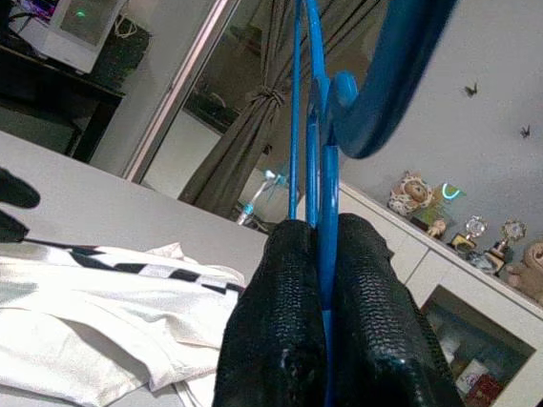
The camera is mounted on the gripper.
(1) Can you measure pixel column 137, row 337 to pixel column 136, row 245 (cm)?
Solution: 22.8
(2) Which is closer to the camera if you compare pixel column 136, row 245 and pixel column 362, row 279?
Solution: pixel column 362, row 279
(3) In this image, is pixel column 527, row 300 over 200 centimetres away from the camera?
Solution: no
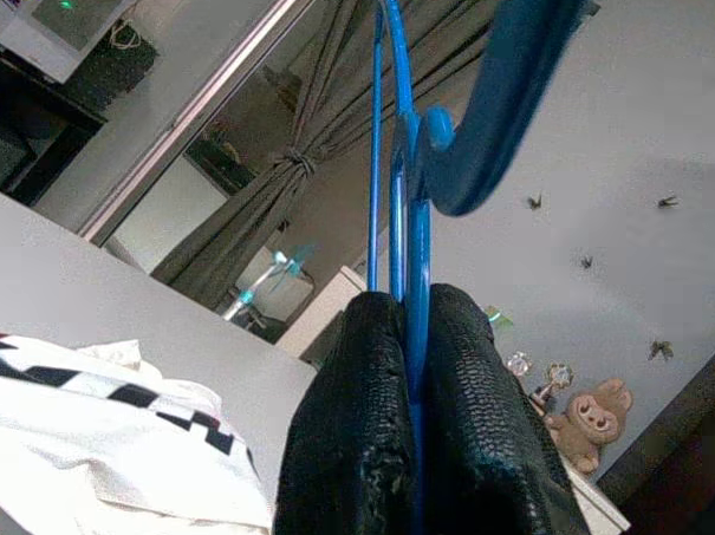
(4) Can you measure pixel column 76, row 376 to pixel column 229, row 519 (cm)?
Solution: 14.4
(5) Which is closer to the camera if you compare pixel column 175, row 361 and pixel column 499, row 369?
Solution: pixel column 499, row 369
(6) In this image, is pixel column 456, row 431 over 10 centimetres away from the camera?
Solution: no
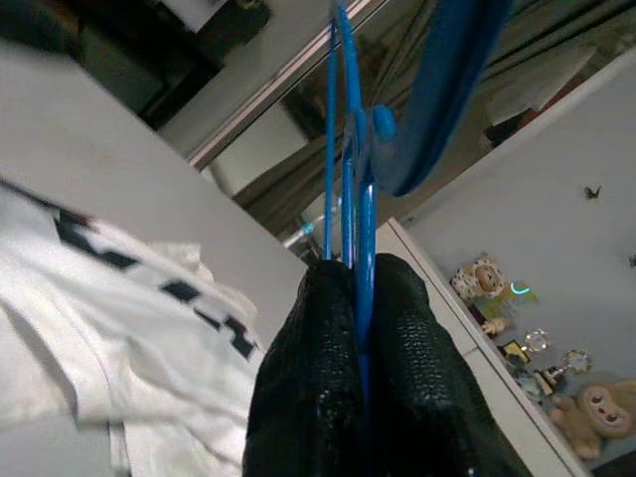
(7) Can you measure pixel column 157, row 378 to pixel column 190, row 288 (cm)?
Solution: 10.0
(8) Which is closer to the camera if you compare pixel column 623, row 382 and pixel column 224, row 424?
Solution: pixel column 224, row 424
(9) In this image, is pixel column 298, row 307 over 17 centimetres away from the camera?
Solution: no
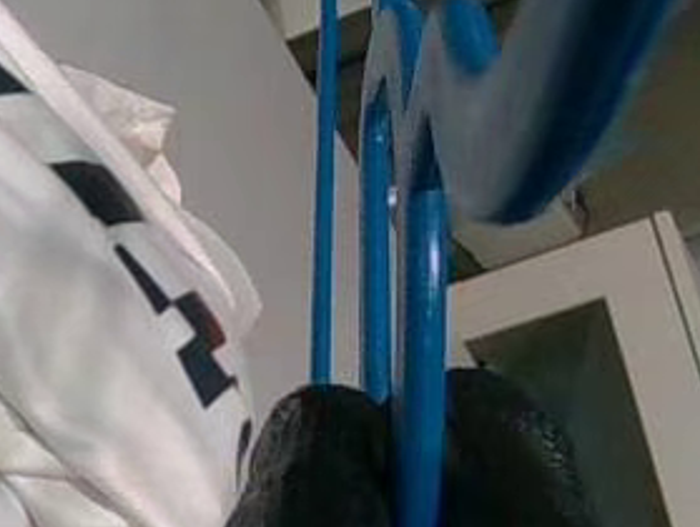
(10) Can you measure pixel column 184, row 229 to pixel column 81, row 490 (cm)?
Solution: 12.3
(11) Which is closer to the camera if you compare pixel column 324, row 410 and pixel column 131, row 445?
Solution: pixel column 324, row 410
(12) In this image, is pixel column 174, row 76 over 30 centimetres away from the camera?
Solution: yes
